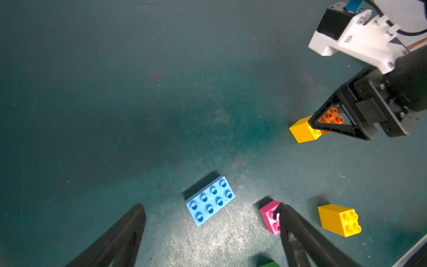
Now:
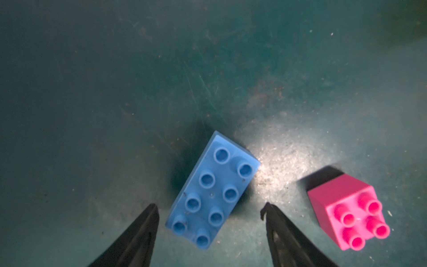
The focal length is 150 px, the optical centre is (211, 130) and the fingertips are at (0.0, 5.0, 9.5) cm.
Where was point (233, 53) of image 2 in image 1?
[226, 145]
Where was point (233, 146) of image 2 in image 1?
[228, 183]
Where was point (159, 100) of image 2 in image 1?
[195, 162]
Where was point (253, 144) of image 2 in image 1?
[234, 185]
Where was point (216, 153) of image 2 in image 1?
[222, 183]
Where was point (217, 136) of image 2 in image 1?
[223, 177]
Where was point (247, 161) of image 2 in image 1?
[231, 192]
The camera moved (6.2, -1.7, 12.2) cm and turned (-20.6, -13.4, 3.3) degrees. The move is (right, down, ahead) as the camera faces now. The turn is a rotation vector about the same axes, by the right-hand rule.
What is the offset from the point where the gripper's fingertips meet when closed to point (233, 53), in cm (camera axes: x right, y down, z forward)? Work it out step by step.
Match in image 1: (226, 145)
Lens distortion: small, but non-square pixels can throw off triangulation
Estimated depth ~ 9.6 cm
Right of the camera ~ 1.4 cm
Down from the camera ~ -4.6 cm
From the fingertips = (right, down, depth) - fingertips = (1.4, -4.6, 9.6) - (0.0, 5.0, 9.5) = (1.4, -9.6, 0.1) cm
Would closing now pinch that exact spot? no
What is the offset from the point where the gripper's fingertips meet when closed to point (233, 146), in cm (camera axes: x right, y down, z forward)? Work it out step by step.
Match in image 1: (228, 183)
Lens distortion: small
Corrected for the turn = (228, 183) rotated by (20.6, 13.4, -3.3) degrees = (265, 126)
Parallax in x = 265 - 233 = 32 px
Pixels from centre = 265 - 211 = 54 px
Depth = (focal length * move right - pixels from centre * move ahead) / parallax = (150 * 6.2 - 54 * 12.2) / 32 = (930 - 658.8) / 32 = 271.2 / 32 = 8.5 cm
Right of the camera = (x - centre x) * depth / focal length = (233 - 211) * 8.5 / 150 = 1.2 cm
Down from the camera = (y - centre y) * depth / focal length = (146 - 130) * 8.5 / 150 = 0.9 cm
From the fingertips = (right, down, depth) - fingertips = (1.2, 0.9, 8.5) - (0.0, 5.0, 9.5) = (1.2, -4.1, -1.0) cm
Would closing now pinch that exact spot? no
